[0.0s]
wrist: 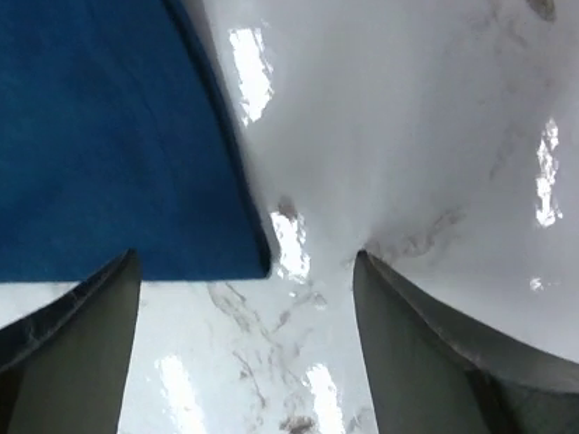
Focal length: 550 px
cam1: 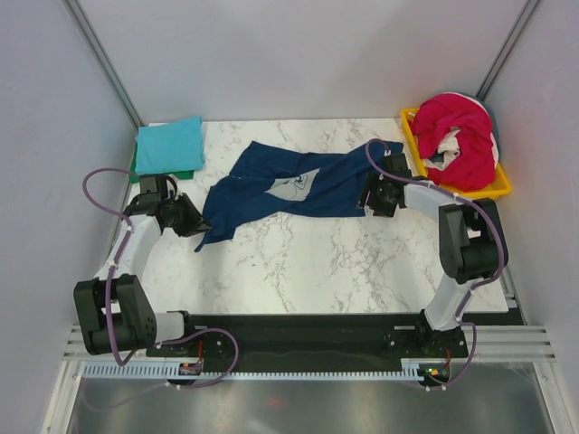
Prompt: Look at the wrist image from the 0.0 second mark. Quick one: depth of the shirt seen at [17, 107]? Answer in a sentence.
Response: The camera is separated from the shirt seen at [17, 107] by 15.8 cm.

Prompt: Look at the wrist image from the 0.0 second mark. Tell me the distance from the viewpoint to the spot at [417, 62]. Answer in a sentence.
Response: Looking through the camera, the spot at [417, 62] is about 12.8 cm away.

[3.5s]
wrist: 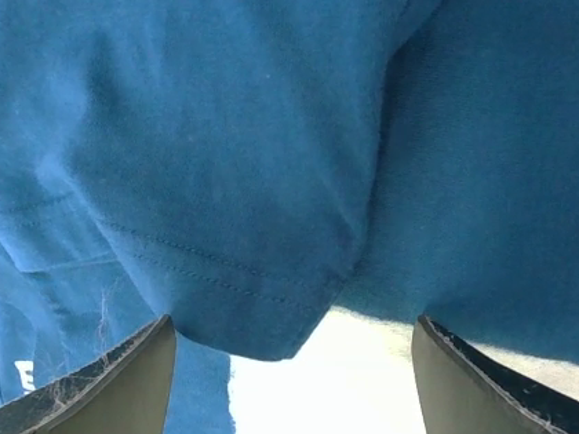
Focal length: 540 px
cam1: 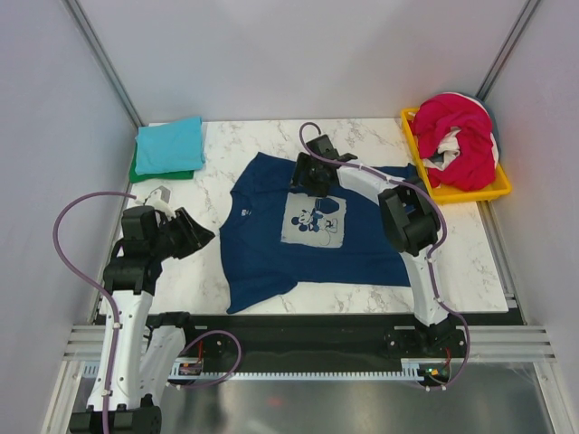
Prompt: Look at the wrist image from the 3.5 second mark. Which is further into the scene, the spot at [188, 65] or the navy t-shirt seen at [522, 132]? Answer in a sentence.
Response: Of the two, the spot at [188, 65] and the navy t-shirt seen at [522, 132], the farther is the spot at [188, 65].

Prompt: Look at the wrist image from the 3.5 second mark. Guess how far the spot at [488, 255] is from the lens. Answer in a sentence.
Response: The z-distance from the camera to the spot at [488, 255] is 13.1 cm.

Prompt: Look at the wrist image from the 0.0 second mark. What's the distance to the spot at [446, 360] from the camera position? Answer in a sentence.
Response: The camera is separated from the spot at [446, 360] by 8.1 cm.

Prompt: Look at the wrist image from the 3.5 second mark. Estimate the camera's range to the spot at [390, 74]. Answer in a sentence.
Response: Relative to the camera, the spot at [390, 74] sits at a depth of 12.9 cm.

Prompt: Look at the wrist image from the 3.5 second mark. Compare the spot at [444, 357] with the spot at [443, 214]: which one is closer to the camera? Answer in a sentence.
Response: For the spot at [444, 357] versus the spot at [443, 214], closer to the camera is the spot at [444, 357].

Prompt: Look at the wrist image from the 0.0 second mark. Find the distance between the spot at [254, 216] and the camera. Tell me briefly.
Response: The depth at the spot at [254, 216] is 15.8 cm.

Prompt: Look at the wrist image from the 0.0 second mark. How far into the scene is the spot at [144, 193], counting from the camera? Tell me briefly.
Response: The spot at [144, 193] sits 16.1 cm from the camera.

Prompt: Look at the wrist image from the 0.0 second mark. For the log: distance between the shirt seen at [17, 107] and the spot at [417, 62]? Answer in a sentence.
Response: Going straight from the shirt seen at [17, 107] to the spot at [417, 62] covers 11.6 cm.

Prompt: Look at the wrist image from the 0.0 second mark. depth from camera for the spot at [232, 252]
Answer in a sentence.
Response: Relative to the camera, the spot at [232, 252] sits at a depth of 16.4 cm.

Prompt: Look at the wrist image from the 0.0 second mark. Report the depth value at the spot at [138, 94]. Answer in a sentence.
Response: The spot at [138, 94] appears at a camera distance of 14.7 cm.

